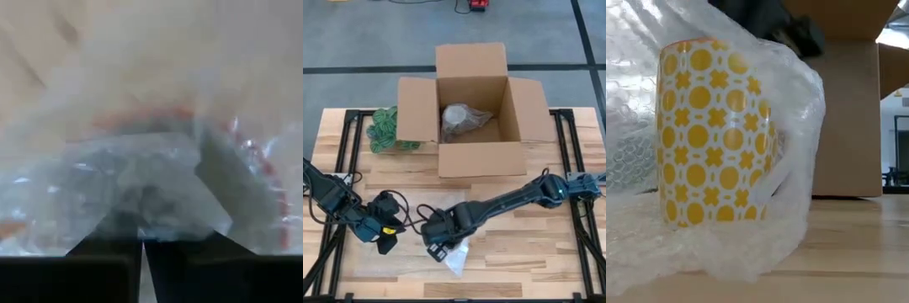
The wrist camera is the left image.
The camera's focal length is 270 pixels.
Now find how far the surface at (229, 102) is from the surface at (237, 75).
1.7 cm

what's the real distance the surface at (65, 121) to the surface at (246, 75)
13.0 cm

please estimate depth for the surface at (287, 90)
17.9 cm

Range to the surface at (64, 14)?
18.6 cm

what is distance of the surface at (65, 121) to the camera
20.4 cm

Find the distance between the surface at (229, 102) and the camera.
18.5 cm

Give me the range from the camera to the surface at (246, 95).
18.3 cm

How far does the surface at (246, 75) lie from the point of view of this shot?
18.0 cm

